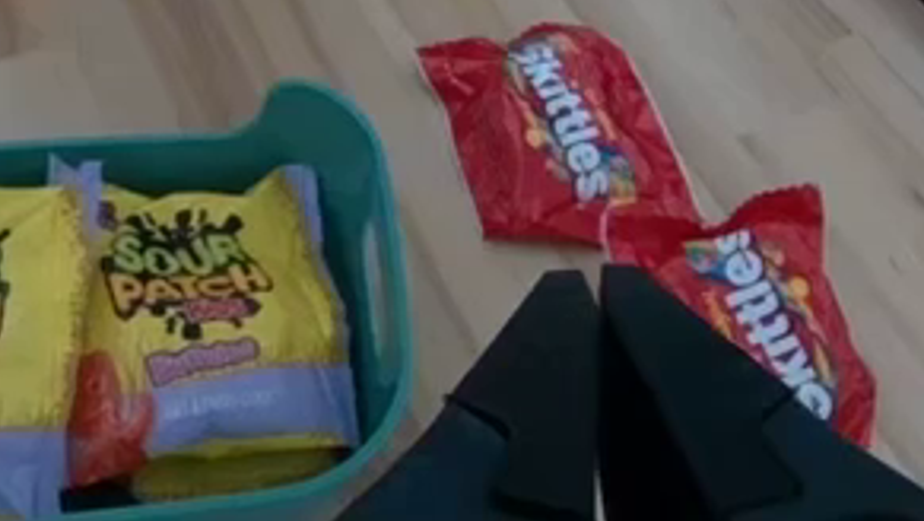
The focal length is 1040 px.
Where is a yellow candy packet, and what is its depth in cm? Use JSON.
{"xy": [214, 366], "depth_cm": 23.0}
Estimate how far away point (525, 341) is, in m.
0.086
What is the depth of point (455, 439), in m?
0.069
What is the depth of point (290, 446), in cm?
23.0
